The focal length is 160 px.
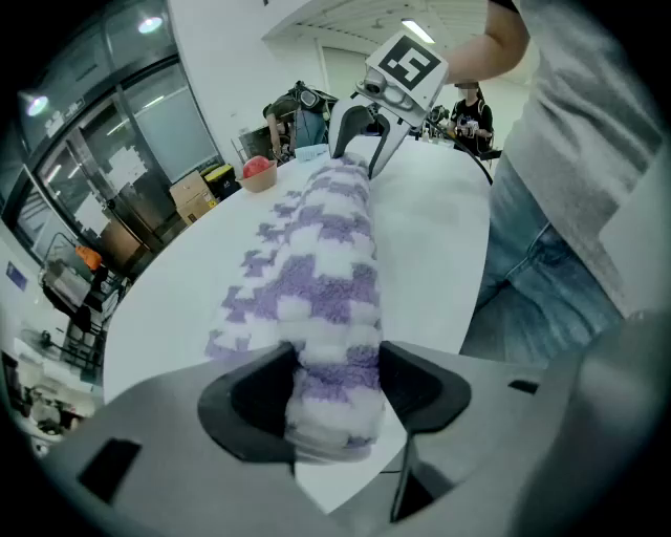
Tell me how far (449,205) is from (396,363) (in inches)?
11.65

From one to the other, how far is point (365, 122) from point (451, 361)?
0.310 metres

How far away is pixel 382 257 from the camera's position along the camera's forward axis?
186 millimetres

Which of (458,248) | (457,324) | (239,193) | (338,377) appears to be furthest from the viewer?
(239,193)

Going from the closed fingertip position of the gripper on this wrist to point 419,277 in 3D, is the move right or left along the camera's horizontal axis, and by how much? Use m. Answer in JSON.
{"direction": "right", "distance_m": 0.083}

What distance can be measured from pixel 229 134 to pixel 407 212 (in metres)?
4.294

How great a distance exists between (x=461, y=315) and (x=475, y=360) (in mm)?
85

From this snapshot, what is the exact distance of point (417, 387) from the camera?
0.062 metres

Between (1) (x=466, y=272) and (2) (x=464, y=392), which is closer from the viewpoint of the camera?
(2) (x=464, y=392)

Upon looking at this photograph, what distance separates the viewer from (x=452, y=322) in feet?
0.420

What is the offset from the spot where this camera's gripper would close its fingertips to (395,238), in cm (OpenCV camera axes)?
(7.0, -9.3, 9.4)

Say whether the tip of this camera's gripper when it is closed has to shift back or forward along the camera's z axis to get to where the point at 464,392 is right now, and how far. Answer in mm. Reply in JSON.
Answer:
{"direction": "back", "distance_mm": 68}

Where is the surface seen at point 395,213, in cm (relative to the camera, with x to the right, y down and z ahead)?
(9.5, -8.8, 24.2)

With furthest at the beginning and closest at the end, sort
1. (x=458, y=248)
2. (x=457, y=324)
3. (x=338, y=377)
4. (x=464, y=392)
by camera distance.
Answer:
(x=458, y=248) > (x=457, y=324) > (x=338, y=377) > (x=464, y=392)

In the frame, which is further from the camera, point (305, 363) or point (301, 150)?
point (301, 150)

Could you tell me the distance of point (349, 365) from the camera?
9.2cm

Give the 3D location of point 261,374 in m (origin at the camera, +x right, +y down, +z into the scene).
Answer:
(-0.039, 0.055, 0.069)

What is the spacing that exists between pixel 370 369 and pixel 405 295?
0.085 m

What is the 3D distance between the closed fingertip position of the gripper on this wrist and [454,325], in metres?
0.104

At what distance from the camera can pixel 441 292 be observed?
14.9cm

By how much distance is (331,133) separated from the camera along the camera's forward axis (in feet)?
0.671

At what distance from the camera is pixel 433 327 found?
0.421ft

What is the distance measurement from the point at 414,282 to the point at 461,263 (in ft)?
0.245

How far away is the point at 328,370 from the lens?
0.091 m

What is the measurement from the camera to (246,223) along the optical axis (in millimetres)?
299

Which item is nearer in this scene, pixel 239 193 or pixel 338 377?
pixel 338 377

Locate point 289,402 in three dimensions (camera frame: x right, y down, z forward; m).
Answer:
(-0.031, 0.090, 0.086)
